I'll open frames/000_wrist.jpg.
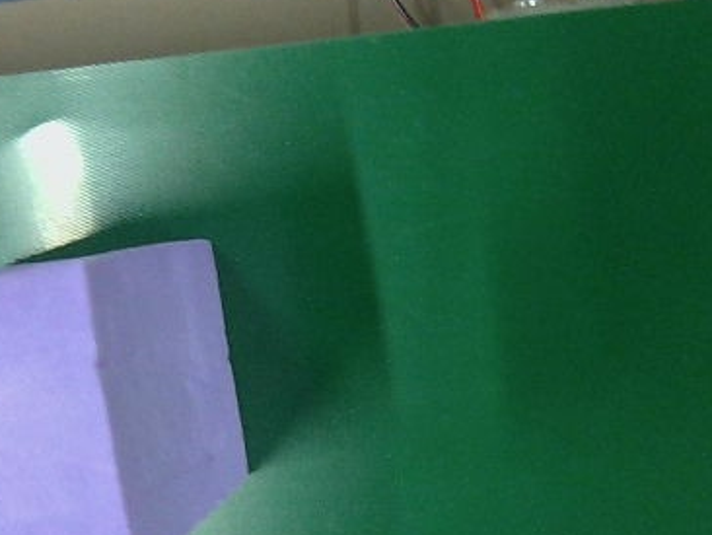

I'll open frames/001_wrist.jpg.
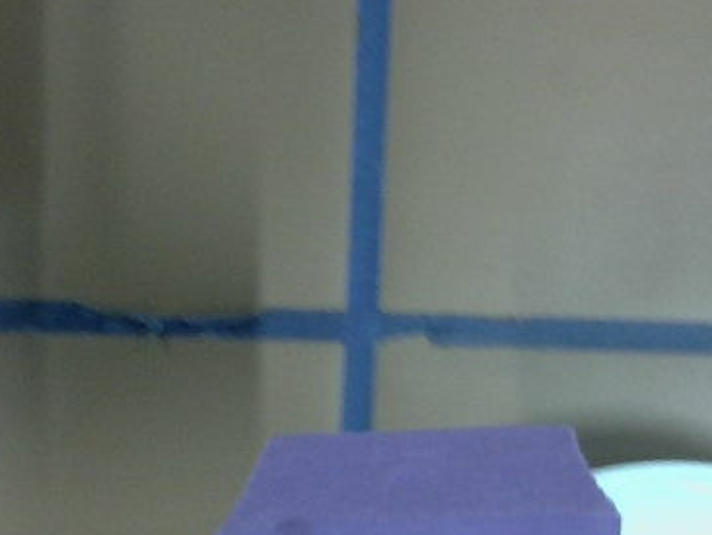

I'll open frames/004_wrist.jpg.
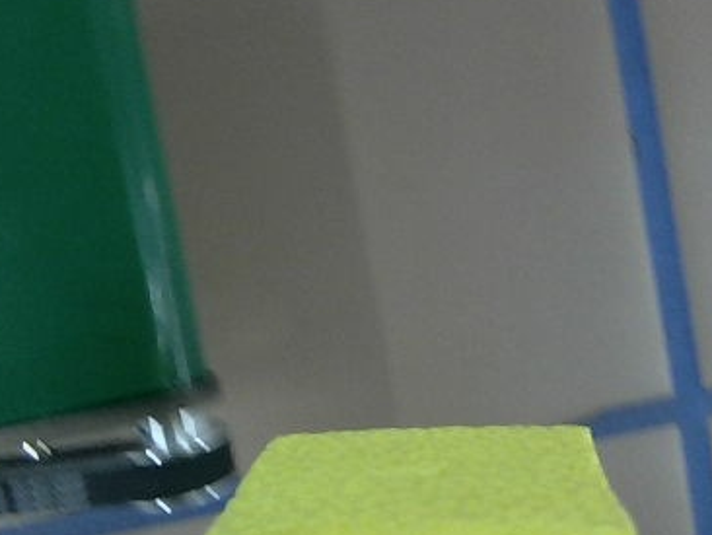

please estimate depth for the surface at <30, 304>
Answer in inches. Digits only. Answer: 8.3
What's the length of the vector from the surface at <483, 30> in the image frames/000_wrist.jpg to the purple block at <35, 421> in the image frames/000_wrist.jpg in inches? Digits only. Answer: 4.8
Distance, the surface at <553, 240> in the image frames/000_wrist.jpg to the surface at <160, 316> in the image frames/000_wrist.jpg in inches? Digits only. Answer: 3.4
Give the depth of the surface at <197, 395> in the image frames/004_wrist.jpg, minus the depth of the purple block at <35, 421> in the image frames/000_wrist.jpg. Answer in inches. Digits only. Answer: 2.2
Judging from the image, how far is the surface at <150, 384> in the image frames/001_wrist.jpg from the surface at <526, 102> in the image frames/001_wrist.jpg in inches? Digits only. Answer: 5.5
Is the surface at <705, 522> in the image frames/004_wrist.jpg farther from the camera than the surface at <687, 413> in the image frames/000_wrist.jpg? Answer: Yes.
